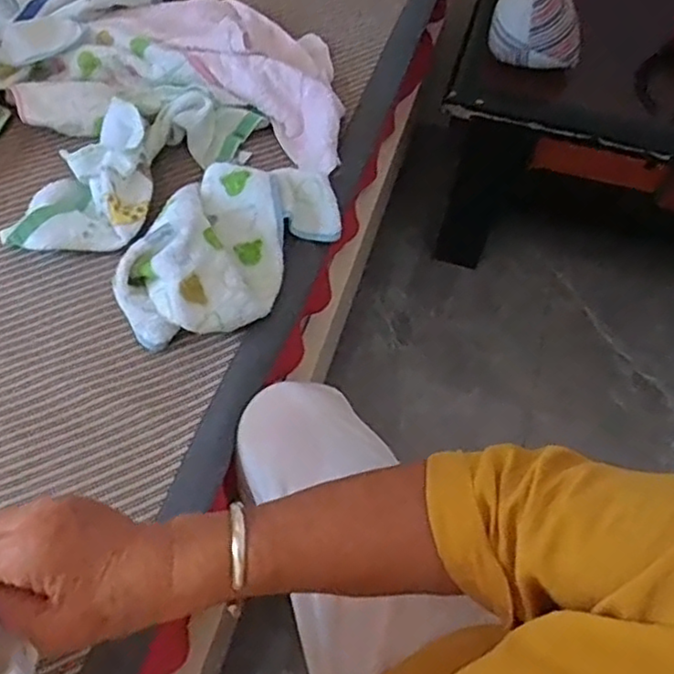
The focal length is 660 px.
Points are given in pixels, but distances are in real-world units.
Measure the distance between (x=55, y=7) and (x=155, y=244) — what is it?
46.8 centimetres

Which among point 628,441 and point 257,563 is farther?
point 628,441

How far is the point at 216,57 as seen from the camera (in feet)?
2.544

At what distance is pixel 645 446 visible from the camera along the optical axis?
1.135 meters

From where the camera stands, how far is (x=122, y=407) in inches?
23.35

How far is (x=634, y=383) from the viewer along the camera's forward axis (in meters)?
1.143

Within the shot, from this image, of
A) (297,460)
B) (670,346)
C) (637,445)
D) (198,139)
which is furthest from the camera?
(670,346)

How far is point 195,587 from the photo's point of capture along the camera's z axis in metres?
0.354

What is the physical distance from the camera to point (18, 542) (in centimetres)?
33.5

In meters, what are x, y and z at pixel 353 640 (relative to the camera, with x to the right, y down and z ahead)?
(0.012, 0.233, 0.525)

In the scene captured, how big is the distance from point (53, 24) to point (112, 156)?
271 millimetres

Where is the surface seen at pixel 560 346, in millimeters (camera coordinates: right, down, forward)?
(371, 15, 1136)

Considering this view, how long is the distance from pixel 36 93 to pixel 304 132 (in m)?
0.317

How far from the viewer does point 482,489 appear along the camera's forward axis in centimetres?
37.6

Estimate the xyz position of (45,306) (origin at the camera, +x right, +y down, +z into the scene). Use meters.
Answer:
(-0.290, -0.030, 0.643)

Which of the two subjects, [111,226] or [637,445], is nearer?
[111,226]

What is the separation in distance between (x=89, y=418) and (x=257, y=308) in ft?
0.591

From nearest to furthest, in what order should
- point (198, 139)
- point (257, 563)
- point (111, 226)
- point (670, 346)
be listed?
point (257, 563), point (111, 226), point (198, 139), point (670, 346)

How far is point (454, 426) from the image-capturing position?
1167 millimetres

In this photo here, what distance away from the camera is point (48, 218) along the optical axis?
0.656m

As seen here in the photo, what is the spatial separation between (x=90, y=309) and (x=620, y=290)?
1055 mm

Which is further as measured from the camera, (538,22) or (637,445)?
(637,445)

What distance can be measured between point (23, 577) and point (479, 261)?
1.032 meters
